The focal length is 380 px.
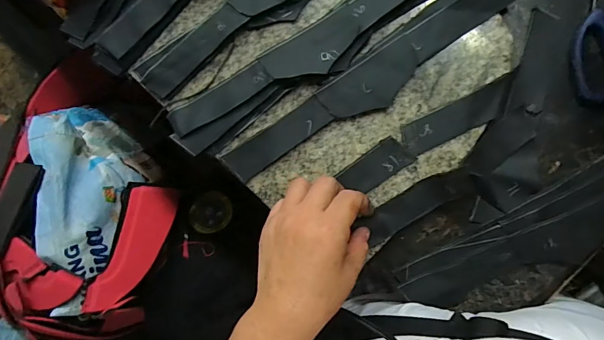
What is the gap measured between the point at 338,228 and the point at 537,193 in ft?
0.633

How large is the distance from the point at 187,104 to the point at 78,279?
0.946 ft

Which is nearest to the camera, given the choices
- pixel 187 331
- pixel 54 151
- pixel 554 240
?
pixel 554 240

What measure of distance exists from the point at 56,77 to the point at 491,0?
611 millimetres

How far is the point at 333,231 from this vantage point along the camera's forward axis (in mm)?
277

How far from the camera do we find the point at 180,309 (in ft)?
1.905

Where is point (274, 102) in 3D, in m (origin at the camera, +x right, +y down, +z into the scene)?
(-0.026, -0.063, 0.354)

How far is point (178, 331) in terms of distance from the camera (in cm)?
58.6

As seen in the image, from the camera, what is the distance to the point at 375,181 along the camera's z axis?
0.345 meters

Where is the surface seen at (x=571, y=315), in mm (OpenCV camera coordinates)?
(205, 111, 290)

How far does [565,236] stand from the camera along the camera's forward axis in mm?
330

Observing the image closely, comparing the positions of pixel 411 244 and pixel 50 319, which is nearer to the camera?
pixel 411 244

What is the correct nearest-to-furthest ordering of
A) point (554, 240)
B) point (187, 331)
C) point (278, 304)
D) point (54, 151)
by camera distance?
point (278, 304) → point (554, 240) → point (54, 151) → point (187, 331)

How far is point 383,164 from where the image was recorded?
13.51 inches

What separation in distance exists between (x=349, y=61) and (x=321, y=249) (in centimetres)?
16.6

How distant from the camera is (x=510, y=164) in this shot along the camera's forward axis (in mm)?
343

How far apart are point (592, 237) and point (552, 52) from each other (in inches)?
6.59

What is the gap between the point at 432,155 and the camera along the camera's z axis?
0.339 m

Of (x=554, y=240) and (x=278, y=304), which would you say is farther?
(x=554, y=240)

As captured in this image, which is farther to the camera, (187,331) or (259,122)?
(187,331)

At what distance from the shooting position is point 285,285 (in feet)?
0.906

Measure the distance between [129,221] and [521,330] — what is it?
0.461m

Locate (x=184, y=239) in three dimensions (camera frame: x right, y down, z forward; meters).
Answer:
(-0.182, 0.108, 0.590)
